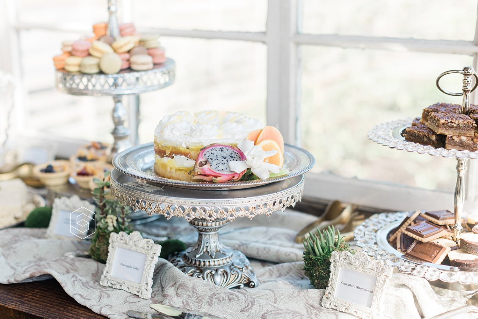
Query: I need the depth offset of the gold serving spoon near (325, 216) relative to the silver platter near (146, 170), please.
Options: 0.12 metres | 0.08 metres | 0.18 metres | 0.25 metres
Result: 0.25 metres
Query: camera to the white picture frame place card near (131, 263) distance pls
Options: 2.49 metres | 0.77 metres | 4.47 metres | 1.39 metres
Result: 1.39 metres
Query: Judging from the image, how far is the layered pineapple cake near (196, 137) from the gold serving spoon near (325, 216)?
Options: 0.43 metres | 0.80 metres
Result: 0.43 metres
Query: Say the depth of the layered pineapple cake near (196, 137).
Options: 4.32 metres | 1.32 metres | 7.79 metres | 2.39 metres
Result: 1.32 metres
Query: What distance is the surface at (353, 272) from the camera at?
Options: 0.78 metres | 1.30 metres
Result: 1.30 metres
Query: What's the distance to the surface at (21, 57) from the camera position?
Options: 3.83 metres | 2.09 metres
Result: 2.09 metres
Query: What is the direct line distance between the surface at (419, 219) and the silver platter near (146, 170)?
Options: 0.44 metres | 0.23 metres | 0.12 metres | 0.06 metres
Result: 0.44 metres
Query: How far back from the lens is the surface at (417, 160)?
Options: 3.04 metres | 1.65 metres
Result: 1.65 metres
